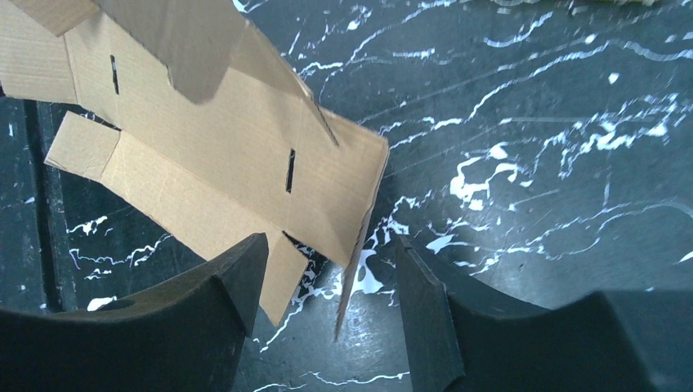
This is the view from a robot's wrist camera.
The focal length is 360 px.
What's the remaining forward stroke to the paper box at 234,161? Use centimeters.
About 8.4 centimeters.
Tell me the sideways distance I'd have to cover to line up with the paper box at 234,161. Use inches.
Left 2.5 inches.
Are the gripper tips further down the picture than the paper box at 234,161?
Yes.
